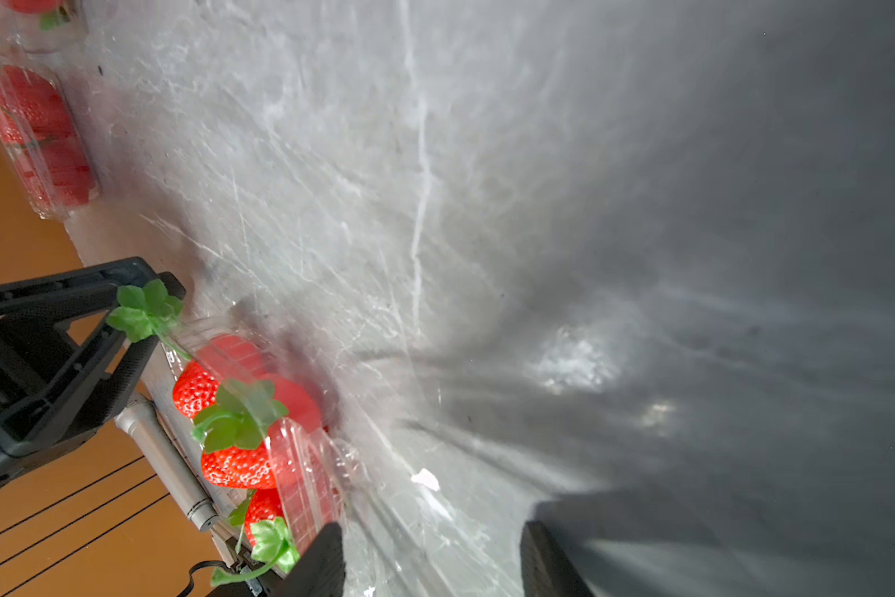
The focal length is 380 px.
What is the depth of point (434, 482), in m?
0.12
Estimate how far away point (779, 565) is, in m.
0.06
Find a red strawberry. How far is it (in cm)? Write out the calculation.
Position in the image: (20, 89)
Opposite edges: (19, 118), (50, 82)
Size in pixels = √((50 − 19)² + (118 − 82)²) = 48 px
True size ≈ 3.4 cm
Distance = focal length × true size / size in pixels = 380 × 3.4 / 48 = 26.9 cm
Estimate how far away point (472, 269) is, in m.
0.08
